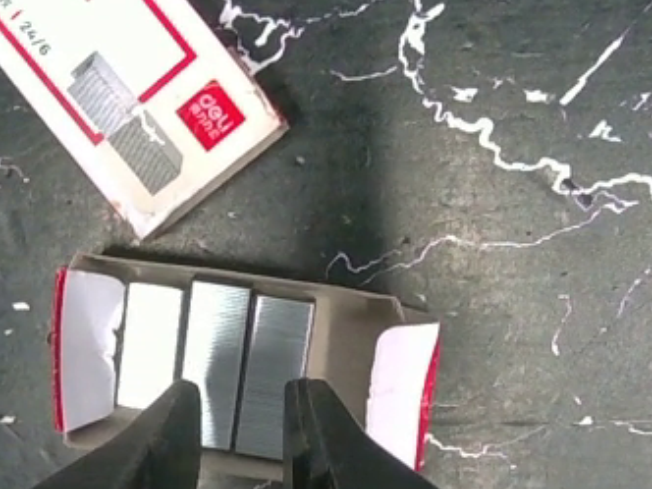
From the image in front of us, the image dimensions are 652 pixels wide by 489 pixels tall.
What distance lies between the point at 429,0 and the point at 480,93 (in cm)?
2.1

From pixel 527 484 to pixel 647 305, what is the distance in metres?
0.046

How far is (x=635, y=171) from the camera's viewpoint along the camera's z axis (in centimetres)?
16.3

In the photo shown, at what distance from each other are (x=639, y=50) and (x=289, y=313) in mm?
88

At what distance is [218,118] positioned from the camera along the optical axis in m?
0.149

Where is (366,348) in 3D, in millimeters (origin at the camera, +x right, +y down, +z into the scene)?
(8, 22, 165)

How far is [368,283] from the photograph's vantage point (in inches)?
6.58

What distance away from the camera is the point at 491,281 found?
166 mm

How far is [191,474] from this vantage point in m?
0.152

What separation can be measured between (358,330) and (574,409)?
0.164 feet

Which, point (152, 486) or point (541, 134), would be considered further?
point (541, 134)

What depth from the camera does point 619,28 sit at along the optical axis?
0.161 metres

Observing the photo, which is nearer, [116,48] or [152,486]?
[152,486]

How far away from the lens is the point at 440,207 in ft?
0.543

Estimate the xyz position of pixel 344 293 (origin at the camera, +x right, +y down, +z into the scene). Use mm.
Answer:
(4, 10, 163)

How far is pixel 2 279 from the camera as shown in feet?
0.558

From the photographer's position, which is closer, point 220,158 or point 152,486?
point 152,486

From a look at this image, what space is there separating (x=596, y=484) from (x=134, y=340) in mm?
105

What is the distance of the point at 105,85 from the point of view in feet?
0.490

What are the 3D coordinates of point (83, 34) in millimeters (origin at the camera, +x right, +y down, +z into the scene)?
(-46, -40, 149)

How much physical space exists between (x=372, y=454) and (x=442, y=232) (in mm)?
75
